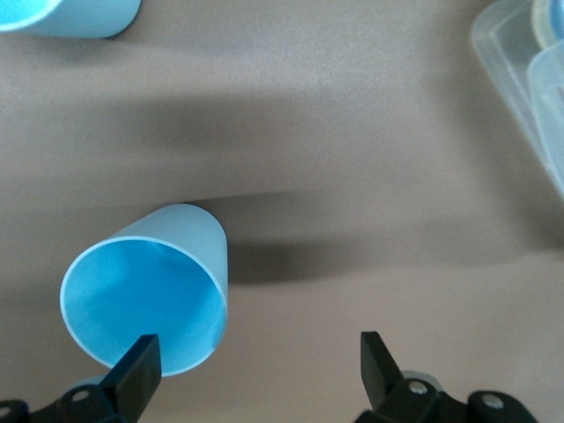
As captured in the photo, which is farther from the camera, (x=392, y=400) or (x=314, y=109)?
(x=314, y=109)

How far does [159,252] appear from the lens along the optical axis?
0.24m

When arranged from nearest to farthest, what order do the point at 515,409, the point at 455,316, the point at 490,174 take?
the point at 515,409
the point at 490,174
the point at 455,316

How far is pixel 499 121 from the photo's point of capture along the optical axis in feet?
0.70

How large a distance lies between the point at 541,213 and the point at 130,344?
276mm

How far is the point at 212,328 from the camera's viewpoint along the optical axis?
0.17 meters

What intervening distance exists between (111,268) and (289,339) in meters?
0.14

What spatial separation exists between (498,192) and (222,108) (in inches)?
7.54

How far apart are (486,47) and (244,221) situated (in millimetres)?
183

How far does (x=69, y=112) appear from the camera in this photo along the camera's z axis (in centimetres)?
20.7

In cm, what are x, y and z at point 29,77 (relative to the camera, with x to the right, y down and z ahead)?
(-15.1, -8.0, 20.0)

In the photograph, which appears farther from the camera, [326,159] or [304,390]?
[304,390]

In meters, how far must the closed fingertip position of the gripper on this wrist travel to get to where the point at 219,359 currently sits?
0.12

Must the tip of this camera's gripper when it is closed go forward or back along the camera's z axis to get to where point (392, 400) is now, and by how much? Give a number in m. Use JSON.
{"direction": "back", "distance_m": 0.065}

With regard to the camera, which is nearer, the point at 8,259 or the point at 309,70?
the point at 309,70

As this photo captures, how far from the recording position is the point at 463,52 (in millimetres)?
202

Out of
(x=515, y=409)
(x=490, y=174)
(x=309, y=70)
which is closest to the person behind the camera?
(x=515, y=409)

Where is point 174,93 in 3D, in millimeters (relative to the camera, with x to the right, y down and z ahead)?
(-66, -72, 206)

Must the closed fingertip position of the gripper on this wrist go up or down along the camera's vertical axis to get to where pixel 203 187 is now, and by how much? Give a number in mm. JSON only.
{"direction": "up", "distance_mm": 77}

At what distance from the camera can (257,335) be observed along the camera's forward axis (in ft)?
0.86

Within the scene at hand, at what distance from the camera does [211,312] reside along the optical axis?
19.0 centimetres

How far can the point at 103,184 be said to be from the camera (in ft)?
0.73

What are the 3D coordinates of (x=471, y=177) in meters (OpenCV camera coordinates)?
(0.126, -0.024, 0.227)

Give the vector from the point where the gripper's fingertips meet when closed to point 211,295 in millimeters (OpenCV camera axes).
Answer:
(-34, -9, 43)

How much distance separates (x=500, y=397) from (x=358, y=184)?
150 mm

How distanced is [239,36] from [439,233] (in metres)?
0.18

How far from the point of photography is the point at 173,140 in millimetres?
215
